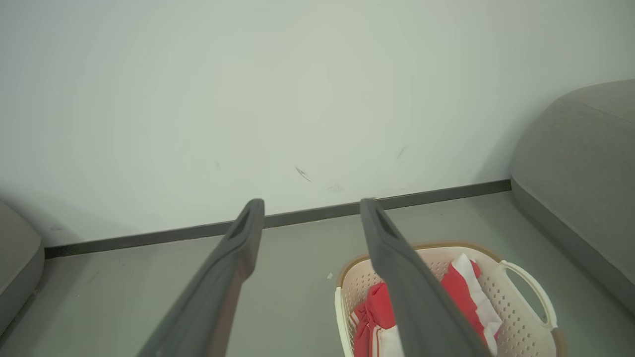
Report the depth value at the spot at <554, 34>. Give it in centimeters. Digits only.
46.8

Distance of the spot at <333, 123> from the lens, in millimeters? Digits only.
560

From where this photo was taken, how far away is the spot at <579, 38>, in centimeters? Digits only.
47.2

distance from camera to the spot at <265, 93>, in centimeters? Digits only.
50.7

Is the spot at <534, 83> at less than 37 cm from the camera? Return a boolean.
false

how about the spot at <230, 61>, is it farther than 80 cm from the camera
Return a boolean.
false

